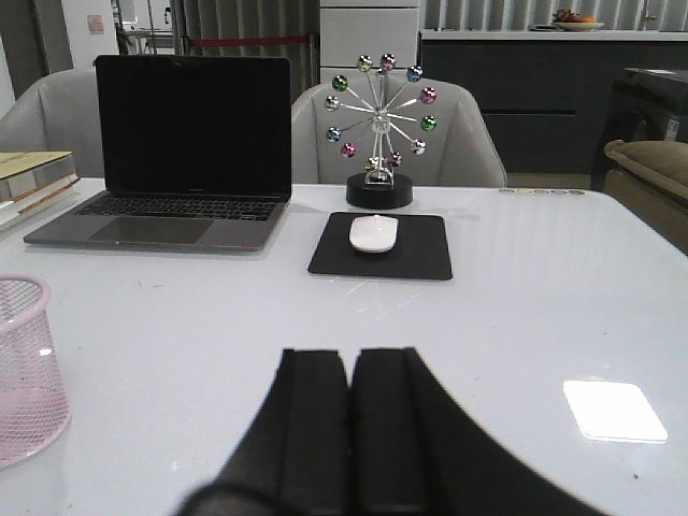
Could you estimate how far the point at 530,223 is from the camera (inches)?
about 29.3 inches
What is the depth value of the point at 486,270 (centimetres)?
about 60.3 centimetres
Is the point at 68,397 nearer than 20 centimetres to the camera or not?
no
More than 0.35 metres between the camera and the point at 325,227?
yes
